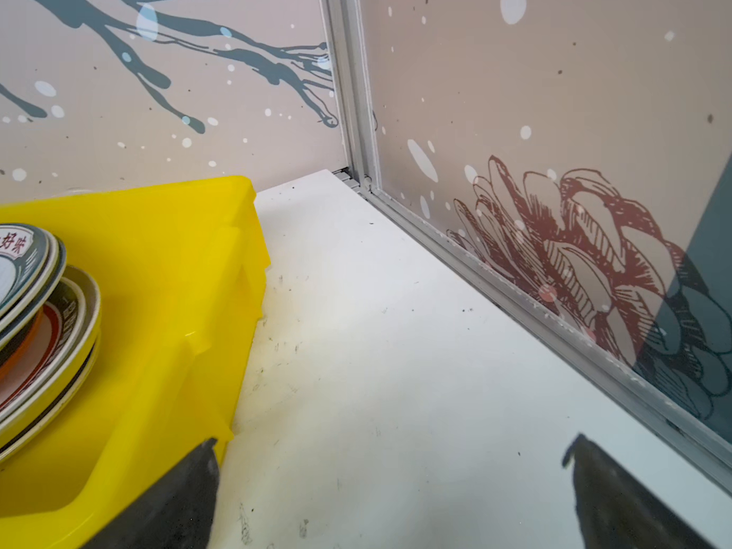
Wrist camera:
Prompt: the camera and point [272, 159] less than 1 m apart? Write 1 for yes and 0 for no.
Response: 1

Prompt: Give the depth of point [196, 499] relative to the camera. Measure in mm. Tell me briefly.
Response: Measured from the camera, point [196, 499] is 89 mm away.

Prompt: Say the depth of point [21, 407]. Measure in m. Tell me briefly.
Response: The camera is separated from point [21, 407] by 0.228 m.

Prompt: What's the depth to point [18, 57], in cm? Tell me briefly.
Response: Point [18, 57] lies at roughly 35.6 cm from the camera.

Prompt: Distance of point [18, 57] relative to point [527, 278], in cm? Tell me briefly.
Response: The vector from point [527, 278] to point [18, 57] has a length of 52.5 cm.

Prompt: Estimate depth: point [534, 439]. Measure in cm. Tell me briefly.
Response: Point [534, 439] sits 21.1 cm from the camera.

